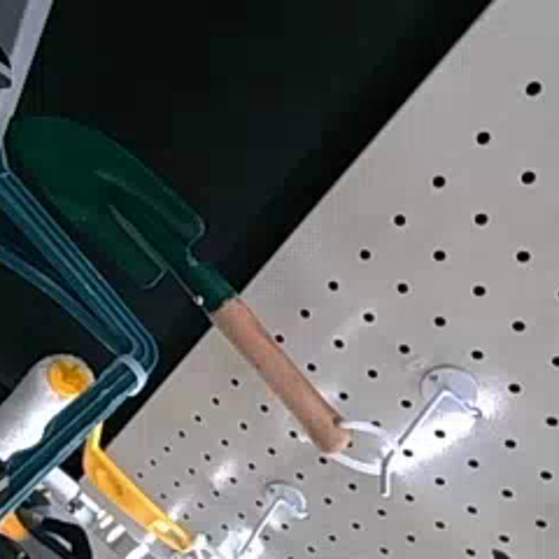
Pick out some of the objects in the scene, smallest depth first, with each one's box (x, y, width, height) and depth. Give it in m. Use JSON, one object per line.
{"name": "green garden trowel", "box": [5, 116, 344, 338], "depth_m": 0.234}
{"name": "metal pegboard hook", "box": [328, 366, 154, 130], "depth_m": 0.301}
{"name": "yellow-handled tool", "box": [84, 426, 109, 126], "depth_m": 0.320}
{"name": "metal pegboard hook", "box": [233, 482, 74, 77], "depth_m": 0.400}

